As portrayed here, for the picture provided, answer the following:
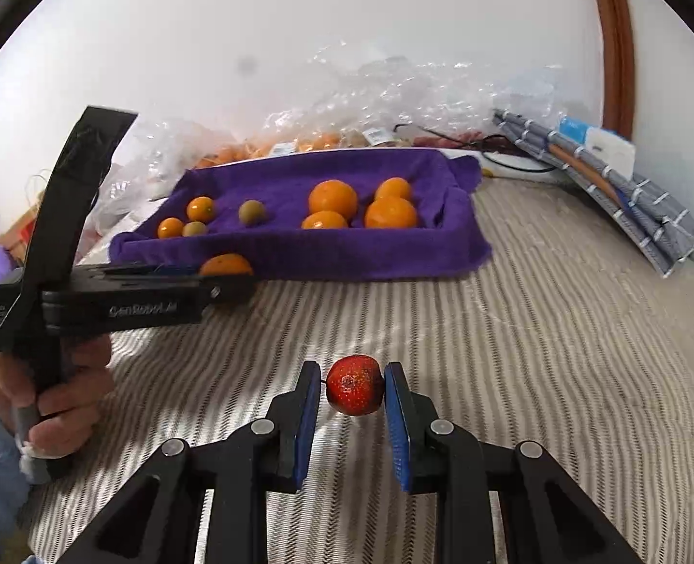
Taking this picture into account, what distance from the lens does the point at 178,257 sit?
23.4 centimetres

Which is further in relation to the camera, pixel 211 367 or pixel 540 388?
pixel 211 367

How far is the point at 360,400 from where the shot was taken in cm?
10.2

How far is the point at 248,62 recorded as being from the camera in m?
0.433

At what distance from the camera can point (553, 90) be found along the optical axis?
1.177ft

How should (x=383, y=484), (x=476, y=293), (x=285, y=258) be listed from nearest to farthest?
(x=383, y=484) < (x=476, y=293) < (x=285, y=258)

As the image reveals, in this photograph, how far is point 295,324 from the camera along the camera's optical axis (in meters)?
0.187

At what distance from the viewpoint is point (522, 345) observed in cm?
14.9

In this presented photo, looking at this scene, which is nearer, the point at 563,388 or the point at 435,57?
the point at 563,388

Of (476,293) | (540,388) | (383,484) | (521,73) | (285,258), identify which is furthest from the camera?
(521,73)

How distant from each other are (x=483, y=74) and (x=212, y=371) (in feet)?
1.770

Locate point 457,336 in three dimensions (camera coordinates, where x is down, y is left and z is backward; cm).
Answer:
(3.1, -6.4, -16.3)

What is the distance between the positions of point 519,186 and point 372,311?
0.939 feet

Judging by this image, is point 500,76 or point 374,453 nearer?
point 374,453

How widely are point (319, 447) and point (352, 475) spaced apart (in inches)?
0.81

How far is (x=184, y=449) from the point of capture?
0.059 m

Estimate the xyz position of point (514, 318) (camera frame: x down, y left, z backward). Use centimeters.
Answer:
(2.2, -10.6, -16.6)

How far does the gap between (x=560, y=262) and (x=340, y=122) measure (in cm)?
40.2

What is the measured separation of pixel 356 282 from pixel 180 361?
134 mm

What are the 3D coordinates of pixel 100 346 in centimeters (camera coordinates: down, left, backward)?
(3.4, 13.7, -12.1)

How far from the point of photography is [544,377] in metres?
0.131

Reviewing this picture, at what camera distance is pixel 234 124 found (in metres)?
0.513

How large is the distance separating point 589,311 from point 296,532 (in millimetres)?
220
